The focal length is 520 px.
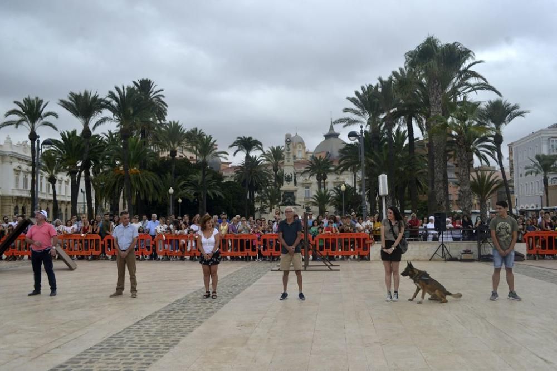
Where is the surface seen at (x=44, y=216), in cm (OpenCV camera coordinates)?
(-494, 65, 1095)

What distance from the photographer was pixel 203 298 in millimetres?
10133

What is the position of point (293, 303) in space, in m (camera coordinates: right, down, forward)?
(0.27, 2.14, 9.36)

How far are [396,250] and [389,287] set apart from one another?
73cm

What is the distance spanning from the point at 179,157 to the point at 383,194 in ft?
197

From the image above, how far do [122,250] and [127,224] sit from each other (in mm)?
542

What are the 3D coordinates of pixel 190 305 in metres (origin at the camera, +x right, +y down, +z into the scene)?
(-1.59, 2.16, 9.31)

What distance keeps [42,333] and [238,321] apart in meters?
2.72

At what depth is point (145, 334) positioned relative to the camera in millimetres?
7020

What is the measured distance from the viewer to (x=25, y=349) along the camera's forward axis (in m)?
6.28

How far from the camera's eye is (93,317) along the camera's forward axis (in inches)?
326

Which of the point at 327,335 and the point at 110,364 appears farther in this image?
the point at 327,335

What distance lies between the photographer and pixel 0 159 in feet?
239

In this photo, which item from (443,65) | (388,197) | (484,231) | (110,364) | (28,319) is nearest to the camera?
(110,364)

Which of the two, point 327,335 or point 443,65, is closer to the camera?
point 327,335

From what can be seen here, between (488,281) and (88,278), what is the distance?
400 inches

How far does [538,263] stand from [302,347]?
44.6 feet

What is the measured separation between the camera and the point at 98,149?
4450 cm

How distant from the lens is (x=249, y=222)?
2338cm

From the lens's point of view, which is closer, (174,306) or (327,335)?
(327,335)

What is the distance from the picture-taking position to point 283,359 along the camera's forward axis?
5645 mm

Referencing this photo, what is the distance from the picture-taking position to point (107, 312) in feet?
28.5

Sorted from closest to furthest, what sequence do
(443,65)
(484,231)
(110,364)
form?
(110,364)
(484,231)
(443,65)
